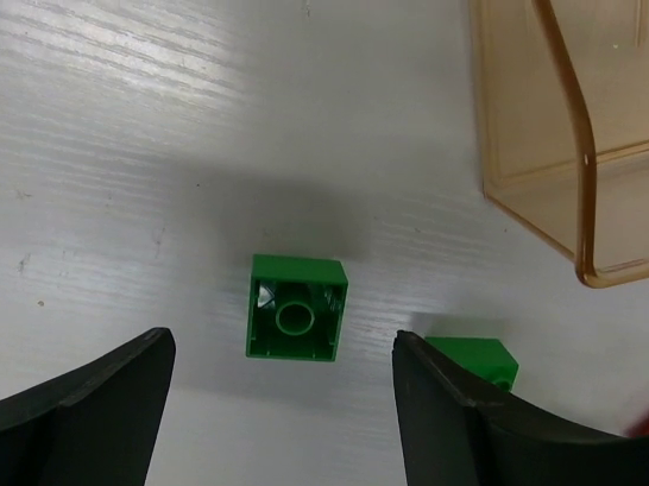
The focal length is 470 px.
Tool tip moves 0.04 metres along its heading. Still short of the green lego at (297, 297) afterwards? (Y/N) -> N
